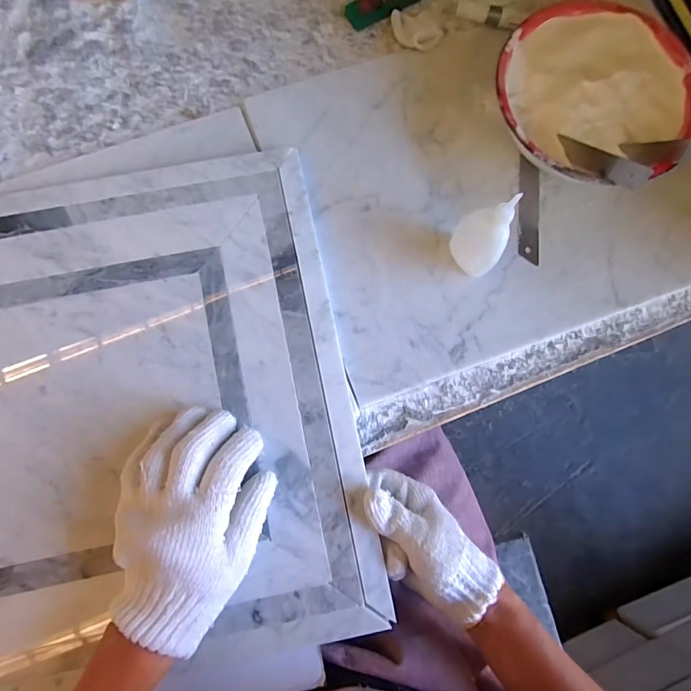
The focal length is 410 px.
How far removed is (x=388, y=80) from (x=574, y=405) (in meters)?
1.030

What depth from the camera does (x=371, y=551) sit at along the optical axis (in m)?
0.312

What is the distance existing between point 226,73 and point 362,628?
1.638 feet

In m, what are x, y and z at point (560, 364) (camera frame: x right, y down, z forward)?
(0.191, 0.018, 0.377)

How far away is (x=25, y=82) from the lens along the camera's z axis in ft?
1.281

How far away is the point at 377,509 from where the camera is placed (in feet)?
0.999

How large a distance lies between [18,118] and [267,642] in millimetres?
503

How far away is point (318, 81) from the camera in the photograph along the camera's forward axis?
39.6 centimetres

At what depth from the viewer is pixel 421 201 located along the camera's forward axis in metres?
0.384

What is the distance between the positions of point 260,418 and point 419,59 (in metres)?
0.367

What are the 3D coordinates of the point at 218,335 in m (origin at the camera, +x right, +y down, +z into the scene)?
(-0.104, -0.008, 0.334)

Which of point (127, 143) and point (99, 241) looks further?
point (127, 143)

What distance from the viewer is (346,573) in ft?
1.004

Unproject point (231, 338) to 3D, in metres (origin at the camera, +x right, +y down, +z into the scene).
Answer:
(-0.093, -0.005, 0.334)

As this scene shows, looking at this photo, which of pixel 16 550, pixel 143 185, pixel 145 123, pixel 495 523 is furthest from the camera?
pixel 495 523

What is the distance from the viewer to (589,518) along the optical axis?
3.532ft

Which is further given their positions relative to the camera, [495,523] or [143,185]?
[495,523]

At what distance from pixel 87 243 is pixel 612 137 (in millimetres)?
451

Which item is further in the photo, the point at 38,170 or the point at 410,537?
the point at 38,170

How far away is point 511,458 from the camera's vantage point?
1.128 meters

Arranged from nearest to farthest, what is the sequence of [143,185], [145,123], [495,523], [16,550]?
[16,550] → [143,185] → [145,123] → [495,523]

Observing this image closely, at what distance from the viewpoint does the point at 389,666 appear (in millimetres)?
306

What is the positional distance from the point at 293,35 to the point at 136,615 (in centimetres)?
51.1
